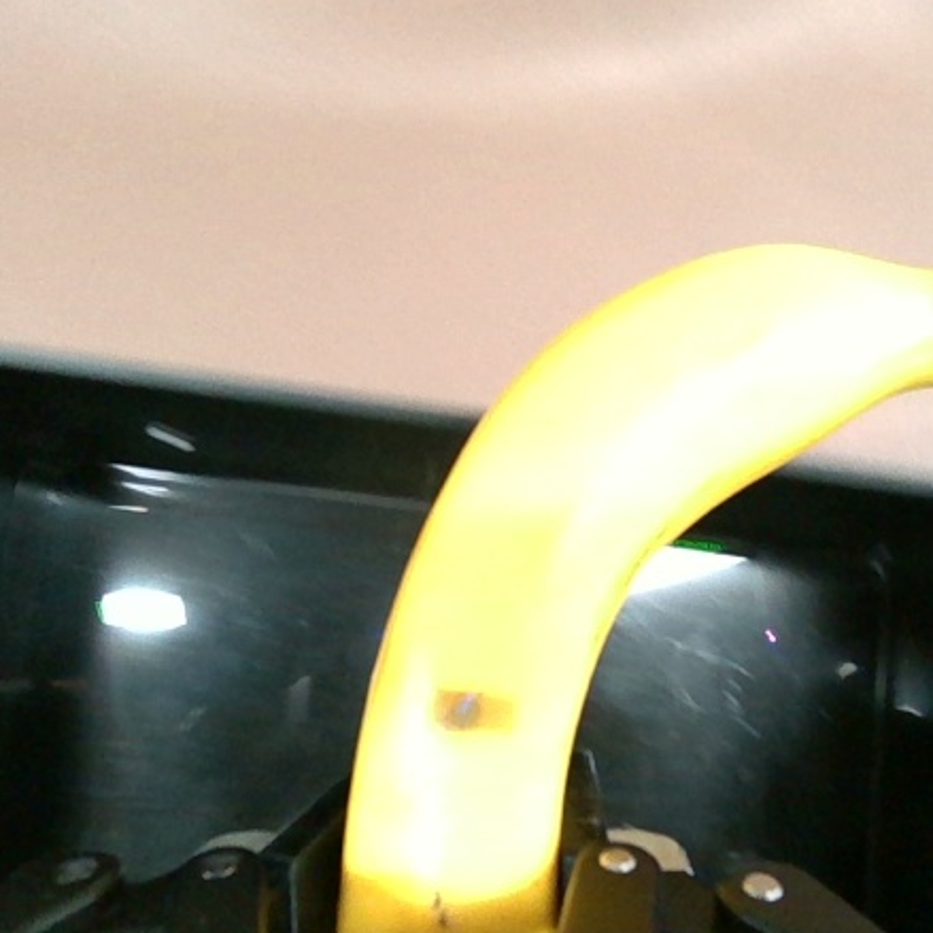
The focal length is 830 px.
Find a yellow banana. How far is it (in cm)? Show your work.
Position in the image: (685, 389)
Edge pixels: (342, 902), (894, 267)
Size in the image = √((894 - 342)² + (902 - 267)²) = 841 px
True size ≈ 12.1 cm
Distance from the camera = focal length × true size / size in the image = 830 × 12.1 / 841 = 11.9 cm
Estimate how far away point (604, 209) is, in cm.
31.0
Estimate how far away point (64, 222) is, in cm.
28.6
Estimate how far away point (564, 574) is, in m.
0.114
